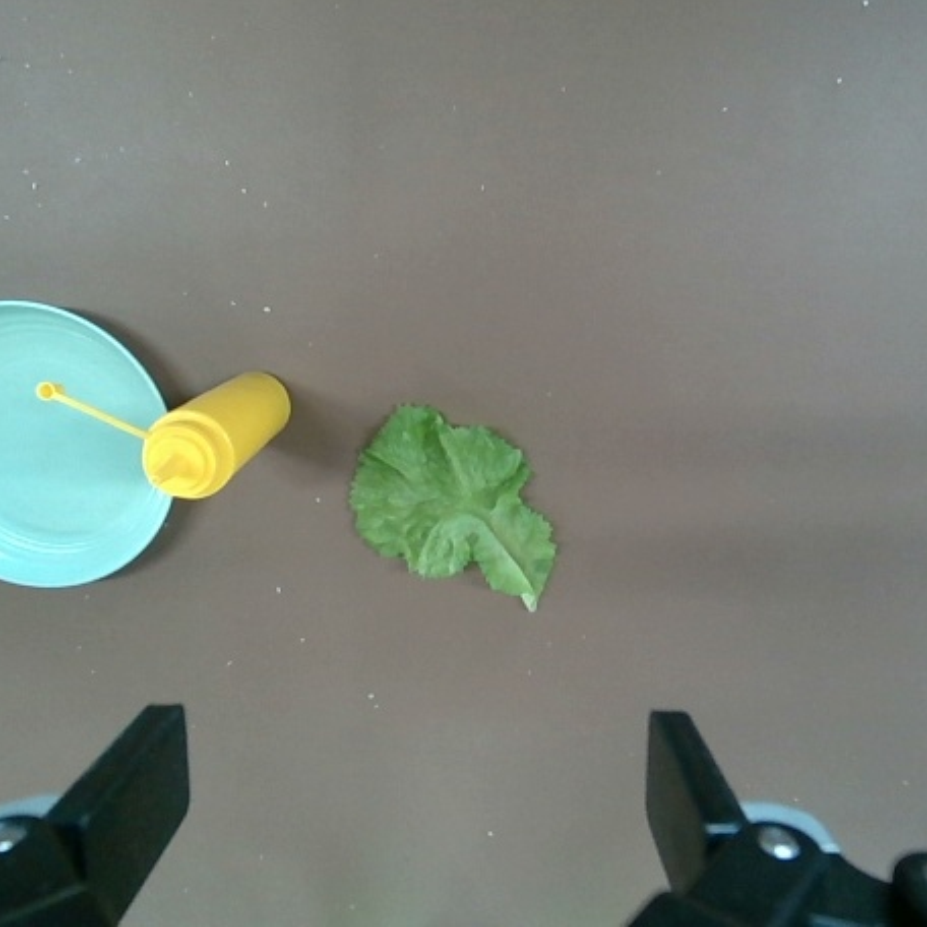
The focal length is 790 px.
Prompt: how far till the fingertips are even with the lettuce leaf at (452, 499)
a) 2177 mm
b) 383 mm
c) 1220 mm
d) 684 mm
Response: b)

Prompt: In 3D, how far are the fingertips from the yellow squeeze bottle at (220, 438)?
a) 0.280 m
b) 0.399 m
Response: a)

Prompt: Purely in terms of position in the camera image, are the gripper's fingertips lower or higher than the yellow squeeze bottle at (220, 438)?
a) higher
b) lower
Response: b)

